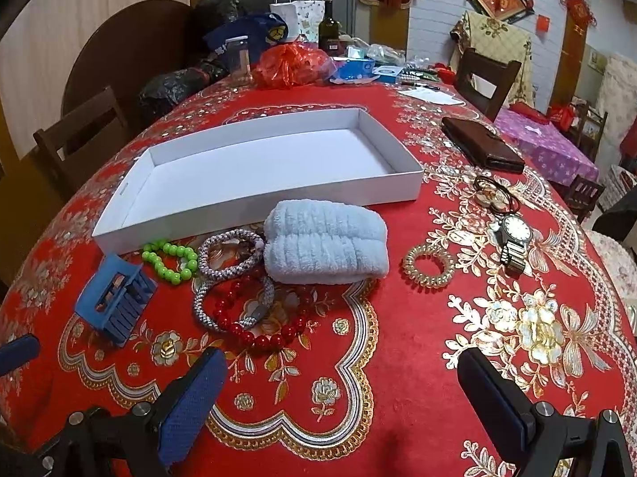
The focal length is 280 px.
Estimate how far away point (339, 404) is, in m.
0.142
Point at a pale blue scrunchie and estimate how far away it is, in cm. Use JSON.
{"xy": [327, 248], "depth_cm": 15.7}
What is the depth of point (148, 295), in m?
0.183
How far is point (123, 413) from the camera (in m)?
0.124
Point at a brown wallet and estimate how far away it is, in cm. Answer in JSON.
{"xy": [482, 143], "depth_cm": 33.8}
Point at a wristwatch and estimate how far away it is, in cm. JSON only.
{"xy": [516, 234], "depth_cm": 21.6}
